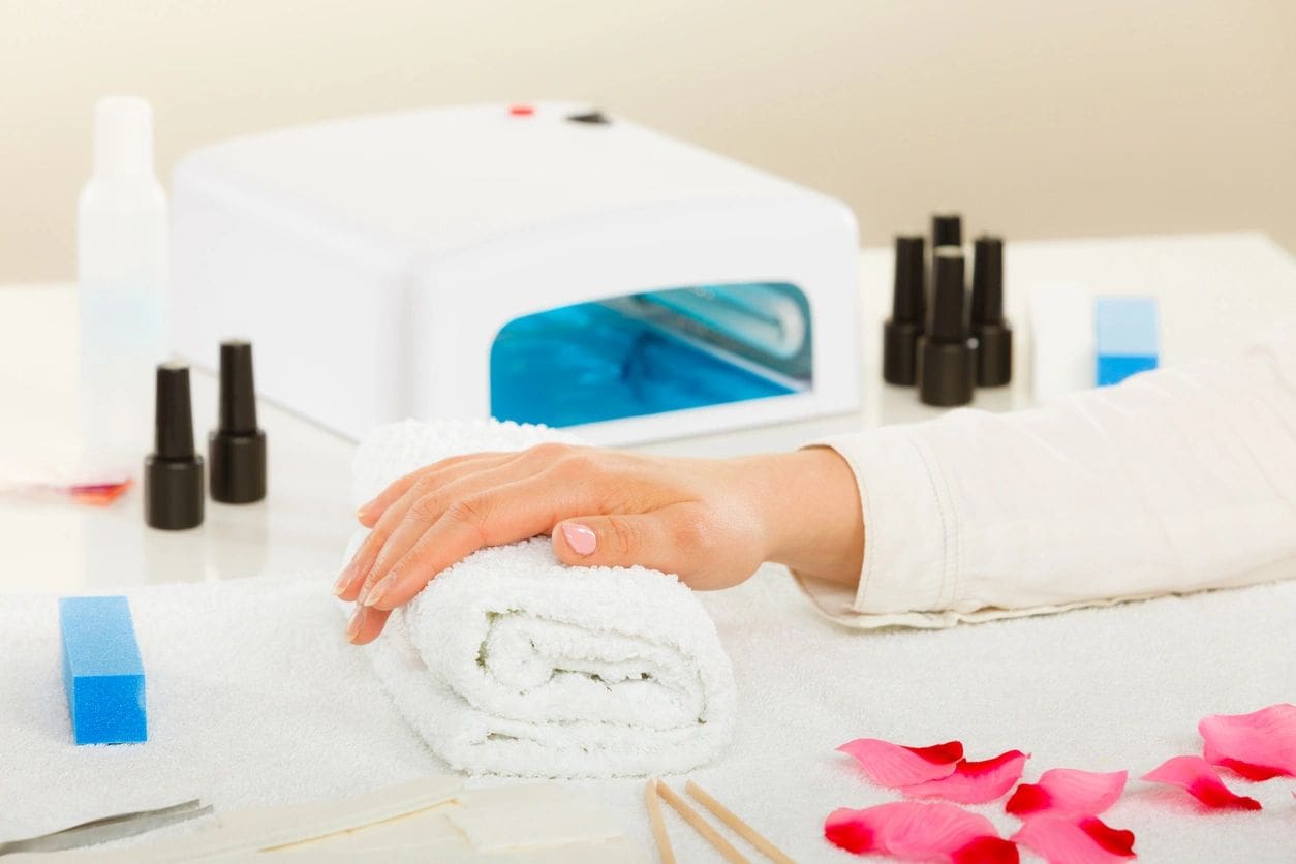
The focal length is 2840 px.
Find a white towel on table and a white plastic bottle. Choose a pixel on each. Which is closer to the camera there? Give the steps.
White towel on table: pixel (545, 647), depth ≈ 101.7 cm
White plastic bottle: pixel (121, 287), depth ≈ 133.3 cm
Comparison: 101.7 < 133.3
Answer: white towel on table
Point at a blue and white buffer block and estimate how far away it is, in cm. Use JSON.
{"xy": [102, 671], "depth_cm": 104.4}
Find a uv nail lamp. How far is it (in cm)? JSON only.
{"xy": [519, 275], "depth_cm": 131.4}
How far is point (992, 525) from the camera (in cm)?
115.8
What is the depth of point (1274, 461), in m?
1.189
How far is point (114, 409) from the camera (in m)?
1.343
